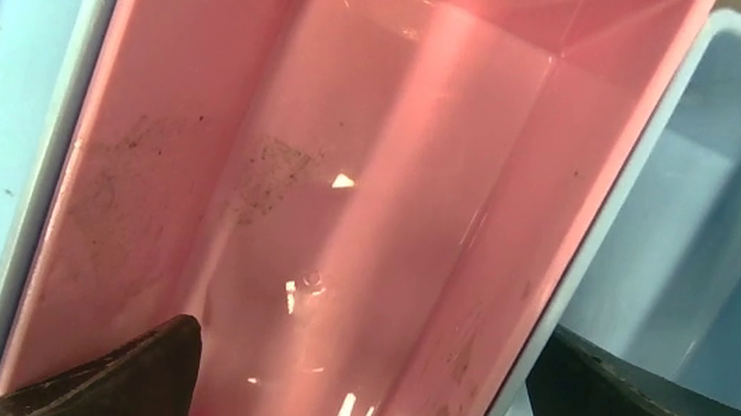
In the photo, the pink bin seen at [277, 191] is found to the left of the gripper.
To be level with the pink bin, the gripper must still advance 3.1 centimetres.
